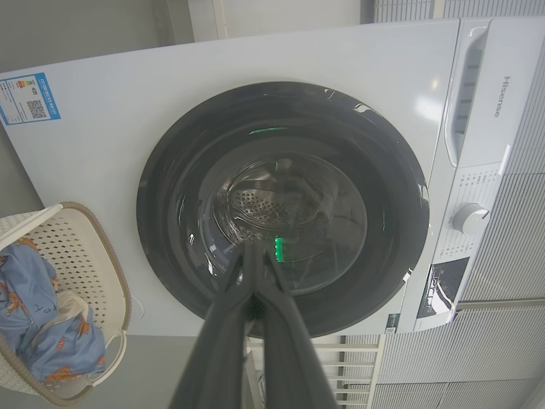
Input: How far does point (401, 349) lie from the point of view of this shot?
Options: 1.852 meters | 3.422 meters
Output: 1.852 meters
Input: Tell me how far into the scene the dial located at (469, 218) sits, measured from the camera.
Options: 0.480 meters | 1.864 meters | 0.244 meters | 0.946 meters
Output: 0.480 meters
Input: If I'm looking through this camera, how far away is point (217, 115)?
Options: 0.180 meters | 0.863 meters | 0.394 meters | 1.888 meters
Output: 0.394 meters
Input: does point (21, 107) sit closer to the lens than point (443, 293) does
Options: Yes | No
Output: Yes
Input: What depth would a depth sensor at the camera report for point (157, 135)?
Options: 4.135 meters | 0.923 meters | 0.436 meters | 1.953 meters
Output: 0.436 meters
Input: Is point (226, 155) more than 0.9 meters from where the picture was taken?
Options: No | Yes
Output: No
